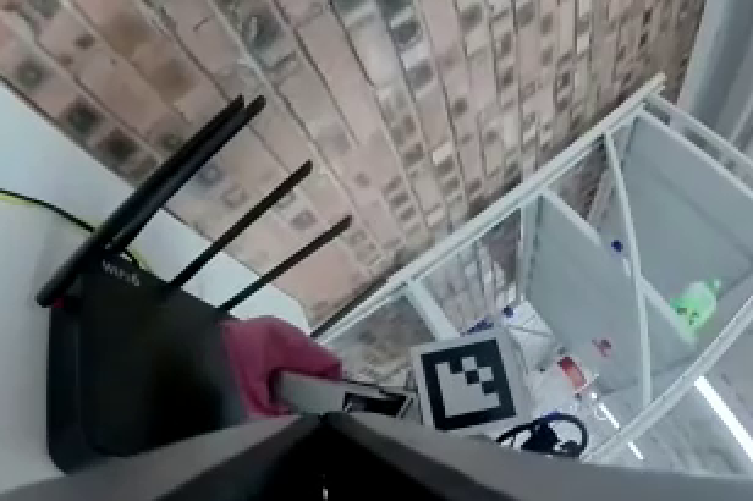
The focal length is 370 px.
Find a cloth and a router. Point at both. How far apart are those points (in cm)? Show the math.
Cloth: pixel (262, 358), depth ≈ 29.4 cm
Router: pixel (111, 353), depth ≈ 22.8 cm
Gap across the image ≈ 9.9 cm
Depth gap = 29.4 - 22.8 = 6.6 cm
Distance = √(gap across the image² + depth gap²) = √(9.9² + 6.6²) = 11.9 cm
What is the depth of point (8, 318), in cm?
20.9
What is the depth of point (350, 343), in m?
1.24
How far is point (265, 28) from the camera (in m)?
0.43
